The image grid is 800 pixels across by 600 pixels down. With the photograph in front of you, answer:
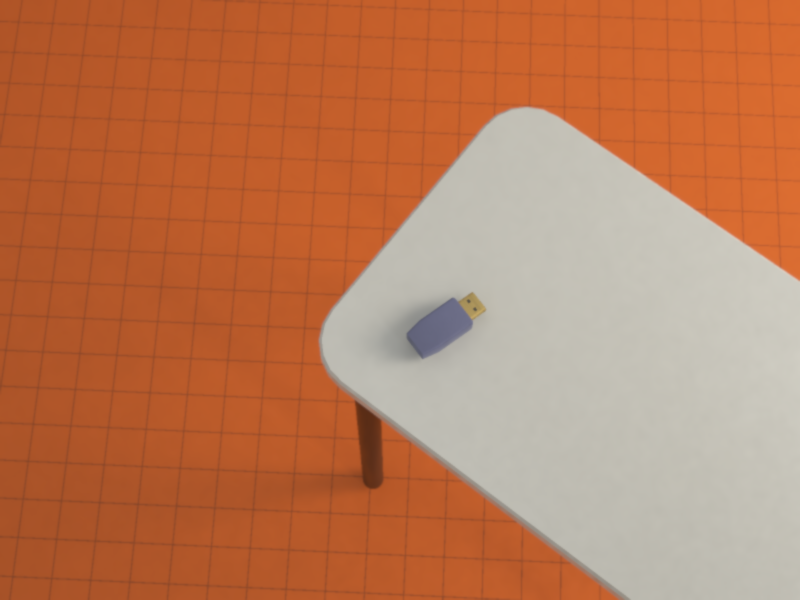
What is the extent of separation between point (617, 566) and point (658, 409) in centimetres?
5.5

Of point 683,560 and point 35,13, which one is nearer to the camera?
point 683,560

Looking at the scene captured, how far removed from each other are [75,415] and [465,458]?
285 mm

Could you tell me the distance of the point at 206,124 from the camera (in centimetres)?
73.6

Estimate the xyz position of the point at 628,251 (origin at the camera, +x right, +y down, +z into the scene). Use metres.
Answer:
(0.081, -0.017, 0.490)

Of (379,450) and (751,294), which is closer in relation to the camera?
(751,294)

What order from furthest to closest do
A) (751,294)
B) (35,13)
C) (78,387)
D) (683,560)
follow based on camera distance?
(35,13) → (78,387) → (751,294) → (683,560)

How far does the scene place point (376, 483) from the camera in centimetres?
66.2

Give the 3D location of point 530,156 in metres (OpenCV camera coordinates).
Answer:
(0.047, -0.052, 0.501)

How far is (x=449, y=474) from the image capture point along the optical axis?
0.676m

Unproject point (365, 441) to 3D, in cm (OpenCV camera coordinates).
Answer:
(-1.4, 5.9, 57.8)

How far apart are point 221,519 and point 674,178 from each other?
0.291m

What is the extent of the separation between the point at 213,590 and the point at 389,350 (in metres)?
0.232

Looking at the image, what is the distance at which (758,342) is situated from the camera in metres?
0.479

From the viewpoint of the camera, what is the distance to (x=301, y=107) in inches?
29.11

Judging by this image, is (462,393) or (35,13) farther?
(35,13)

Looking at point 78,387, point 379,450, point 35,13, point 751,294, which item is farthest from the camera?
point 35,13

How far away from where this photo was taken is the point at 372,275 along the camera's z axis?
486mm

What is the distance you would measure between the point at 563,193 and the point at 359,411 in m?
0.116

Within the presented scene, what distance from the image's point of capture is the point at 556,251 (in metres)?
0.490

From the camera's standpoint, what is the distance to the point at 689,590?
0.452 meters

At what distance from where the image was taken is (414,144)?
733 millimetres
